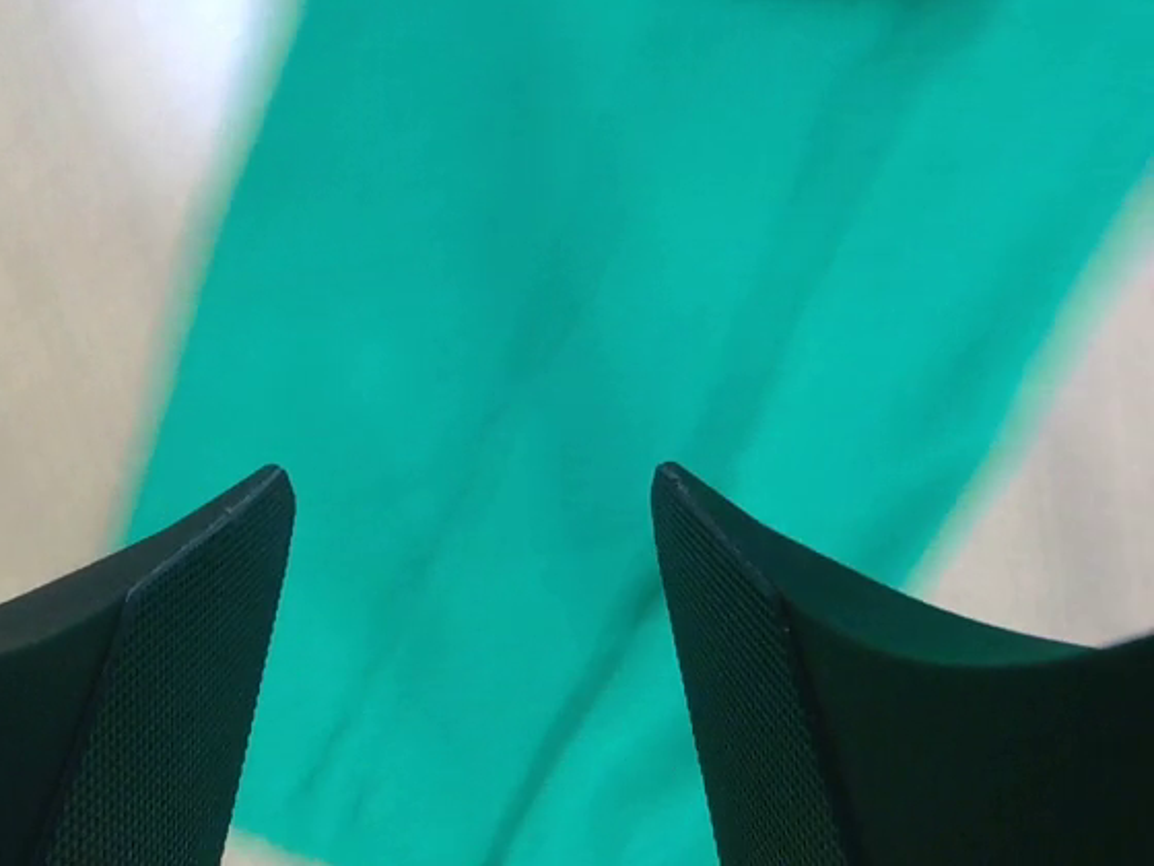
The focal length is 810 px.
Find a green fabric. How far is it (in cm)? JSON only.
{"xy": [730, 176], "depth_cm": 24.5}
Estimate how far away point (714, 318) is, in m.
0.26
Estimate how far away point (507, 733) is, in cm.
30.2
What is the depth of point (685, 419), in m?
0.27
